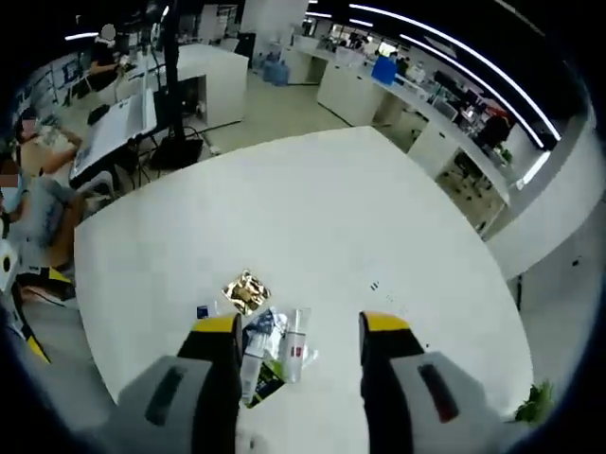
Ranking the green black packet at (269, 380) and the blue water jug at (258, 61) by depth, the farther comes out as the blue water jug.
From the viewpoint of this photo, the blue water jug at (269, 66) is 249.7 centimeters away.
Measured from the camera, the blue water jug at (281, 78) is 259.9 centimeters away.
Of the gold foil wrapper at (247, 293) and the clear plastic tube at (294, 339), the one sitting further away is the gold foil wrapper.
